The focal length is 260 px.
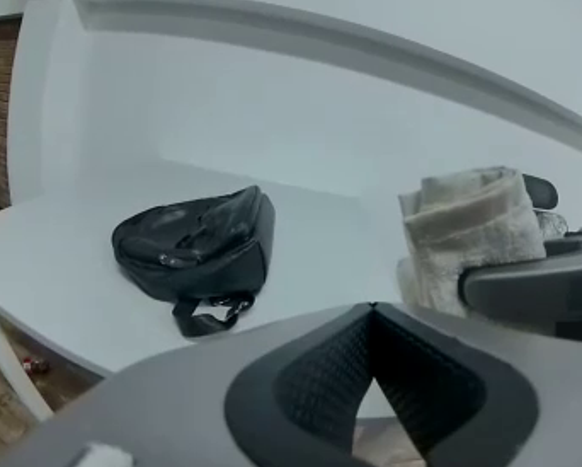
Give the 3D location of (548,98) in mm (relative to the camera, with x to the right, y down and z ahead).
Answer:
(1198, -621, 697)

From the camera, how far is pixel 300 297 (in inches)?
19.95

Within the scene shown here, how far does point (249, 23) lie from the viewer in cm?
94.6

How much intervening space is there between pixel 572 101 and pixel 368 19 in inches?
45.86

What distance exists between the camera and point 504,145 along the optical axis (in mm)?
969

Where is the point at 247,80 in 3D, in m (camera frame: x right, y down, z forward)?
(-0.226, -0.655, 1.048)

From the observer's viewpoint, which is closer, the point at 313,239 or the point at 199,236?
the point at 199,236

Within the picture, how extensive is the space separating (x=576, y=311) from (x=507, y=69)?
1.24 meters

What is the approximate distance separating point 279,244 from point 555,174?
1.63 m

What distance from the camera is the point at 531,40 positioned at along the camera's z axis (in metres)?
0.61

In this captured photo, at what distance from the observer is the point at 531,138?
922mm

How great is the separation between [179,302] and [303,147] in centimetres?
88.6

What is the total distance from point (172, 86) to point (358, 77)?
0.86 m

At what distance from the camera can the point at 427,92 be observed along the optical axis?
0.94 meters

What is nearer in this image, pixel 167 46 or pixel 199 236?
pixel 199 236

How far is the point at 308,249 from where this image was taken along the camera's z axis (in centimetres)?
68.0

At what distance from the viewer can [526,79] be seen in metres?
0.69

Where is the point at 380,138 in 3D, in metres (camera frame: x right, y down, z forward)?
(0.392, -0.429, 1.062)

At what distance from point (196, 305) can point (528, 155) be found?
161.0 centimetres

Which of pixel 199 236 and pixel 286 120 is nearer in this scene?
pixel 199 236

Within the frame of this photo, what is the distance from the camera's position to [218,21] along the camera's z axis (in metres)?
0.96
